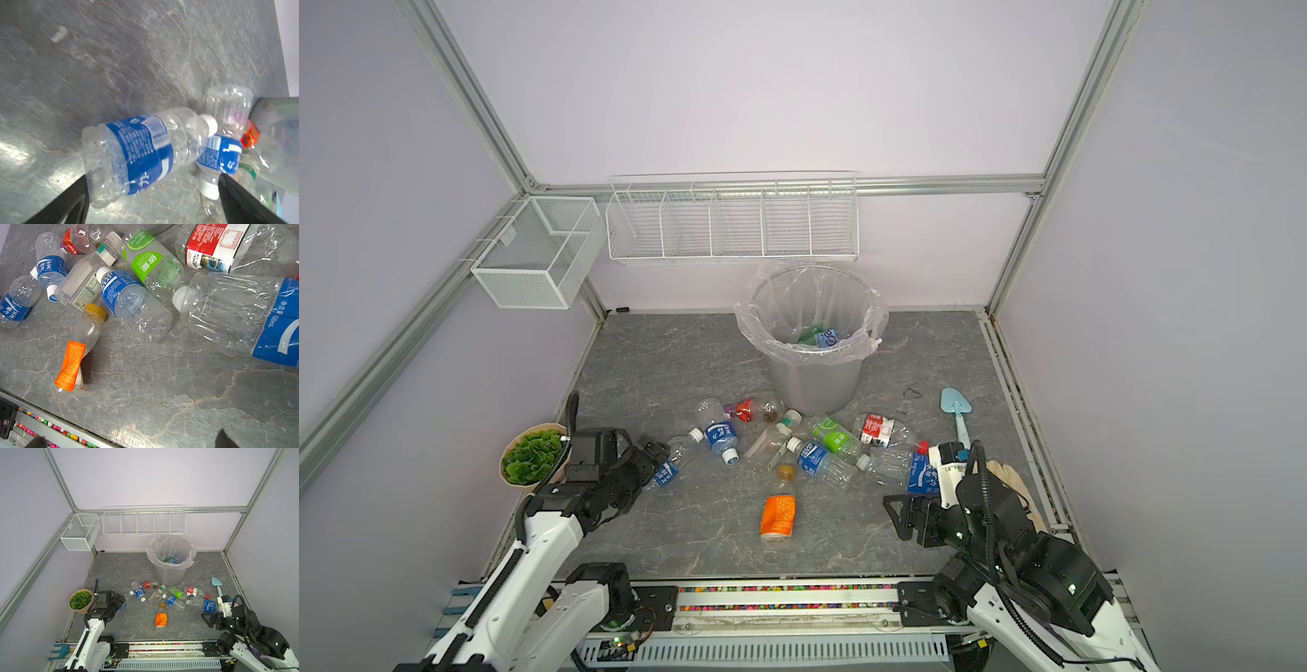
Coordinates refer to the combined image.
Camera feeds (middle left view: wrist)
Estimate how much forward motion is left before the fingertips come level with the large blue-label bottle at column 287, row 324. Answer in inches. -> 5 in
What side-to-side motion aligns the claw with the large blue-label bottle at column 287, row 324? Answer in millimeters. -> Right 160 mm
